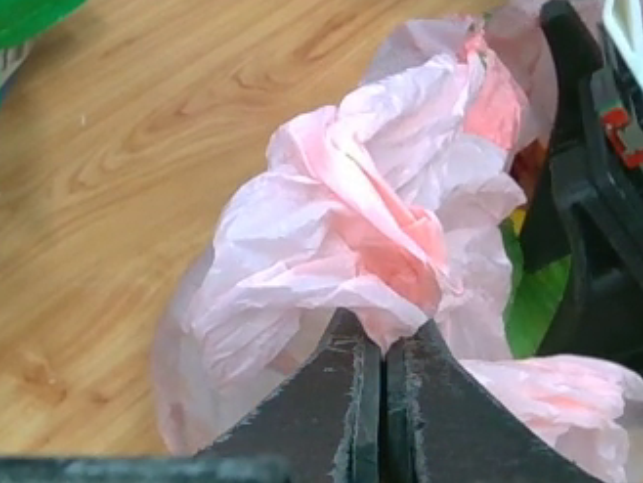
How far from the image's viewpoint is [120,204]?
480 millimetres

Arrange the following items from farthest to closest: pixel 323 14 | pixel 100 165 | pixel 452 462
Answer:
pixel 323 14 → pixel 100 165 → pixel 452 462

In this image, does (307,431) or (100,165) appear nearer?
(307,431)

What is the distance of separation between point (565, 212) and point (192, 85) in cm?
34.0

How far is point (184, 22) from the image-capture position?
541 millimetres

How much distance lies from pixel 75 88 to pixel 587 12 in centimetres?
35.5

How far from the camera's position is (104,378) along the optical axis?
43.1 centimetres

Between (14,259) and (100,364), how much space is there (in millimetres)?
81

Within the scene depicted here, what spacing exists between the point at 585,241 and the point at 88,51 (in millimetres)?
394

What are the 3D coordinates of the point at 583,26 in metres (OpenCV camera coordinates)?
(0.082, -0.067, 0.255)

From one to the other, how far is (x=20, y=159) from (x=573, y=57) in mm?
348

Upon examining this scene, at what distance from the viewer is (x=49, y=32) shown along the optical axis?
54.3cm

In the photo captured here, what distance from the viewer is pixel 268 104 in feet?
1.66

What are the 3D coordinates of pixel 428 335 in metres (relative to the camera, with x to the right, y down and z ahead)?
(0.015, 0.013, 0.115)

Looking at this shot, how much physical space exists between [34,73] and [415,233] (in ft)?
1.53

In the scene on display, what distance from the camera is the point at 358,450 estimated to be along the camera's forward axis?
8.2 centimetres

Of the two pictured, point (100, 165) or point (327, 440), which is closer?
point (327, 440)

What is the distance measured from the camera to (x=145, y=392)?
1.401 ft

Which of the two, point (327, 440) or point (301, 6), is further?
point (301, 6)

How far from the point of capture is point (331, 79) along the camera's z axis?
516mm

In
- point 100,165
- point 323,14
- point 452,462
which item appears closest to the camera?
point 452,462

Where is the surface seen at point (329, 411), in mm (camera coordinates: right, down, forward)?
(1, 18, 90)

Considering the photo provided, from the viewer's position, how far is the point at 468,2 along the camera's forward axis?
536 mm
